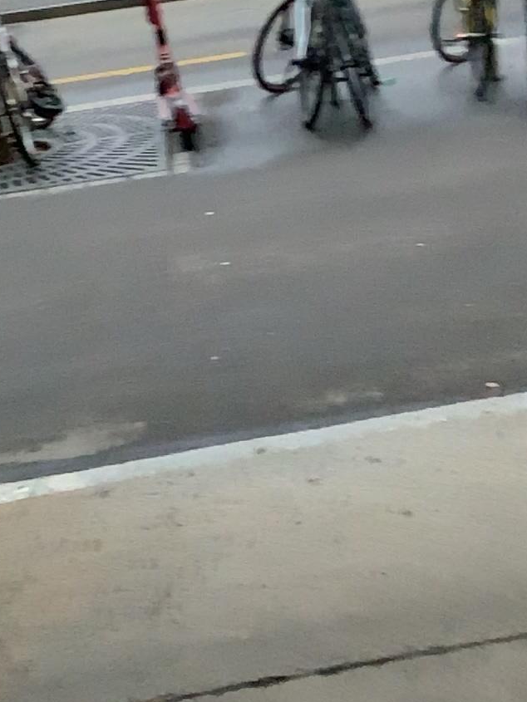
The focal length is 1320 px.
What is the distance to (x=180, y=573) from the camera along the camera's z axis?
2707 millimetres

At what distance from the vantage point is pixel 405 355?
4.09 metres

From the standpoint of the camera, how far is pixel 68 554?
2.85 meters

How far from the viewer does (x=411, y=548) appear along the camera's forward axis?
265 cm

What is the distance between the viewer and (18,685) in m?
2.43

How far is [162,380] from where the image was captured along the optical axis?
4.15 m

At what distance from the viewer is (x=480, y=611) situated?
242 centimetres

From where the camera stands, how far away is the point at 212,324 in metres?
4.55

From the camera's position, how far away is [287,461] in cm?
308
